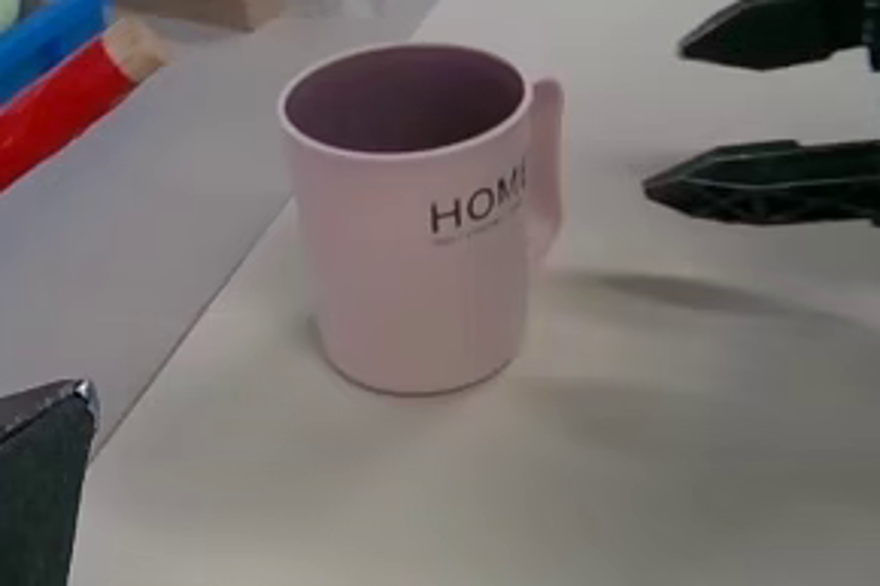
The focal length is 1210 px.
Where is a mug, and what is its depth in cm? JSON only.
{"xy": [383, 192], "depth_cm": 35.8}
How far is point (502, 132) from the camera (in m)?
0.358
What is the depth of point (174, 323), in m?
0.467
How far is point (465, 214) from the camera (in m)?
0.367
